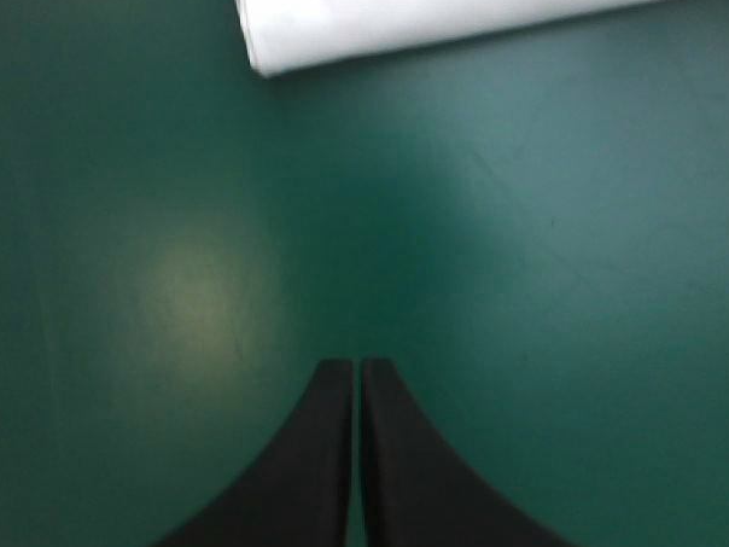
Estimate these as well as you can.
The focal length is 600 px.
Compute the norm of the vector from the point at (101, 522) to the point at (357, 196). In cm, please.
19.1 centimeters.
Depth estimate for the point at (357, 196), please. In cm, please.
24.5 centimeters.
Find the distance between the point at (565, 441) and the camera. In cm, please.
25.2 centimeters.
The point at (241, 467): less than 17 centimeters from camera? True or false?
False.
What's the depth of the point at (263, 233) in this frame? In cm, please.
25.2 centimeters.
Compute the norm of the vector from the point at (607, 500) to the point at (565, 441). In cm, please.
3.0 centimeters.
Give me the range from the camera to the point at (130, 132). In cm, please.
25.0 centimeters.
